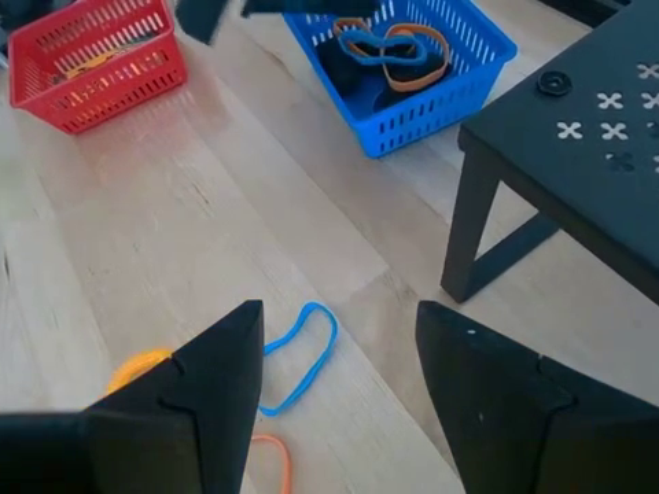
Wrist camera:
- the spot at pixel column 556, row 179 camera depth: 126mm
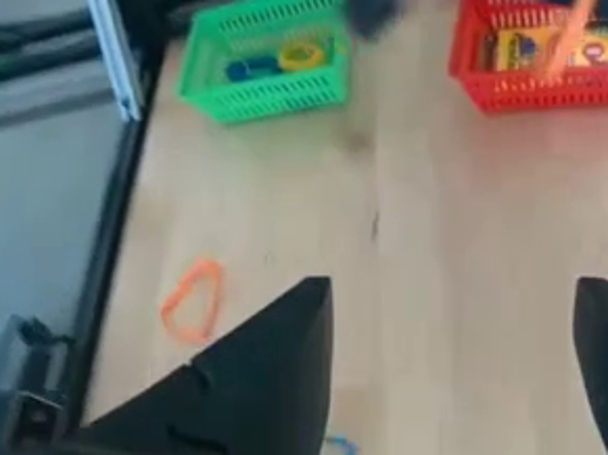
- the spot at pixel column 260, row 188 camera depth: 594mm
